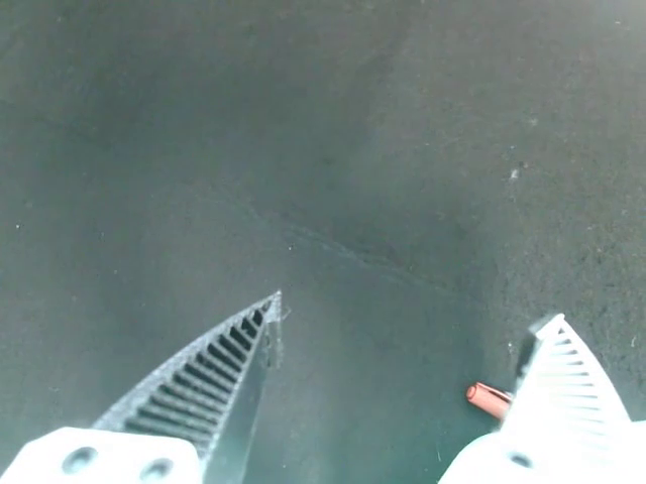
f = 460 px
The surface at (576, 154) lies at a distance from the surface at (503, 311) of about 0.122 m.
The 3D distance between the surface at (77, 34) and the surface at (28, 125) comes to 0.075 m.
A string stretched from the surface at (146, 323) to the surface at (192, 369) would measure 0.226 m.
